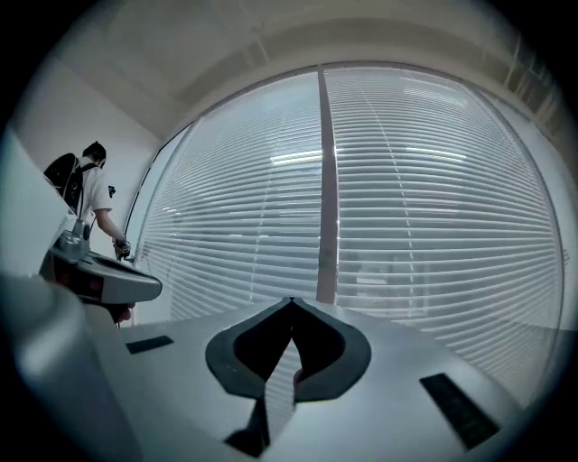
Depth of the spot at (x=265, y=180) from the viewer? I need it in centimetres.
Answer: Its depth is about 34.9 centimetres.
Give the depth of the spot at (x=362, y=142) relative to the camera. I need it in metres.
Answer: Maybe 0.292 metres.
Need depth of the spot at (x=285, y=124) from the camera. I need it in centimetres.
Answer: 40.2 centimetres from the camera.
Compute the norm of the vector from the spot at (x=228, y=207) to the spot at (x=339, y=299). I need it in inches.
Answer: Approximately 13.8 inches.
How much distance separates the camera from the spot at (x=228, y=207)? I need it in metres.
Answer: It's about 0.365 metres away.
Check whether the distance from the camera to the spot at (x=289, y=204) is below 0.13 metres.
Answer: no
